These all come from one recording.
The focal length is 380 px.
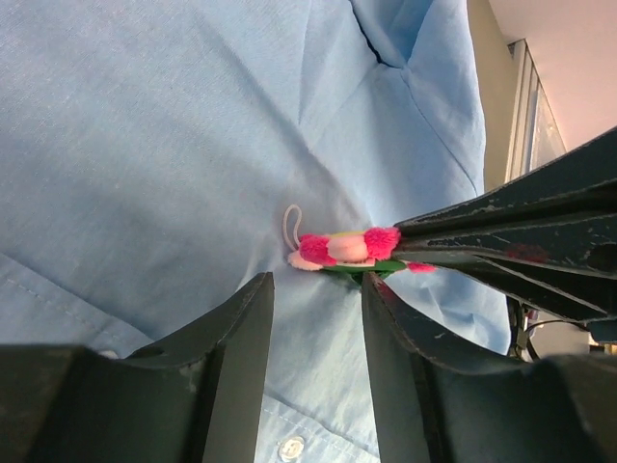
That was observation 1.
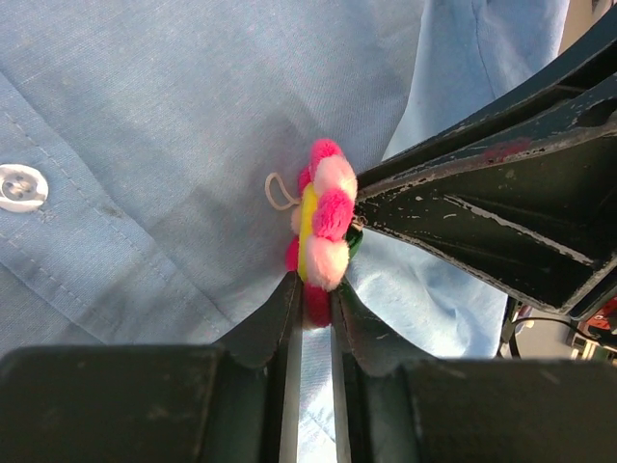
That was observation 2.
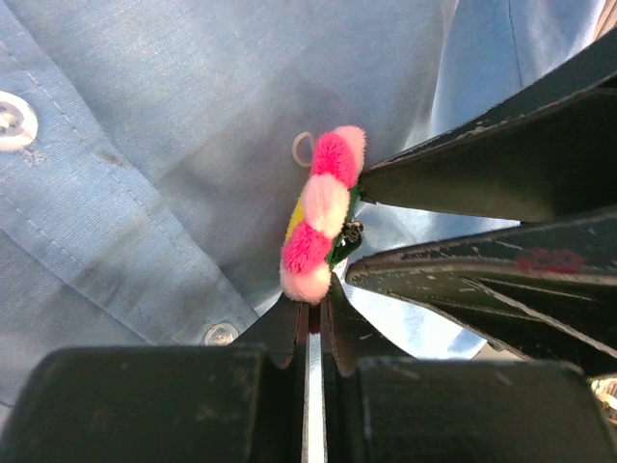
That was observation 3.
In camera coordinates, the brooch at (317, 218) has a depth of 10.1 centimeters.
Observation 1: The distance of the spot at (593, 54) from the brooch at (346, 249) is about 53.9 centimeters.
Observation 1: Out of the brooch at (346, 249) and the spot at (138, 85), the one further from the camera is the brooch at (346, 249).
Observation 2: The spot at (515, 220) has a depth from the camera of 11.7 centimeters.
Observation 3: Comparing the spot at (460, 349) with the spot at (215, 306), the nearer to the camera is the spot at (215, 306).
